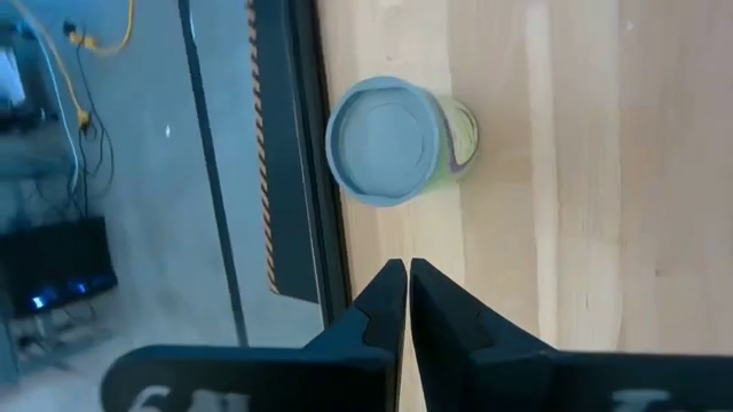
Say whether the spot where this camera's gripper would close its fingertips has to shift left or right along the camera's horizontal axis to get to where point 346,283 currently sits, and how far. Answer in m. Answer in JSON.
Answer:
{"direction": "left", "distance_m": 0.030}

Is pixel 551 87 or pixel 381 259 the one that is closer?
pixel 551 87

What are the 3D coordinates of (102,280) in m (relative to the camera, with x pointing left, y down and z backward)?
(1.603, 0.430, -2.198)

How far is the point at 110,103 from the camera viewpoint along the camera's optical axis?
1991 mm

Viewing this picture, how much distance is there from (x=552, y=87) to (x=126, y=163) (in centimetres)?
230.2

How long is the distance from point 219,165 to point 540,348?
5.698 ft

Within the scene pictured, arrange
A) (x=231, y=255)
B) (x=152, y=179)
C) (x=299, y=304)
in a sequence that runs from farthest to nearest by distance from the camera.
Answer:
(x=152, y=179)
(x=231, y=255)
(x=299, y=304)

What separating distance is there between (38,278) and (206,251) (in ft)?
3.339

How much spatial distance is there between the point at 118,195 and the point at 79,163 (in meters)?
0.447

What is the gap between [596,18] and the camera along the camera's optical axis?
0.654 feet

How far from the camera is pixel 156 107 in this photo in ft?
5.889

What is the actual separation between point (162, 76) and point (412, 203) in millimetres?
1885

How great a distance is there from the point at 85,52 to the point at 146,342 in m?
1.708

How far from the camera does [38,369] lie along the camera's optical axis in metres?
2.233

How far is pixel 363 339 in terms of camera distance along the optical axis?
0.198ft

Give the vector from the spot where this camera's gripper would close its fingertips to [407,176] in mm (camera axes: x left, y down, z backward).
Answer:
(-9, -36, -78)

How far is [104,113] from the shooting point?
2034 mm

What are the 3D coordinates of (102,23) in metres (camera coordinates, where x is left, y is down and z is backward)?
(1.387, -0.967, -1.901)

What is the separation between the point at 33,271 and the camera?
194.8cm

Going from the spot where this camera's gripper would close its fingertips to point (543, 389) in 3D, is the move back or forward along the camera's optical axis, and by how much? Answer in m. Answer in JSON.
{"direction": "back", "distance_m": 0.071}

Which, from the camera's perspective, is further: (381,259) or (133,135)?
(133,135)

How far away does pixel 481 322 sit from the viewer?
0.067m

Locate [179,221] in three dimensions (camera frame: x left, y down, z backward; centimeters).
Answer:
(95.7, 6.1, -185.4)

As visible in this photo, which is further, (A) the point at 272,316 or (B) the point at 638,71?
(A) the point at 272,316

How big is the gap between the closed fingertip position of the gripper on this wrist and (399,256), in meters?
0.179

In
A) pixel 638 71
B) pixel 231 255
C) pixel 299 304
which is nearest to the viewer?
pixel 638 71

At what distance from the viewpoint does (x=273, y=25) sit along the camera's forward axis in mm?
291
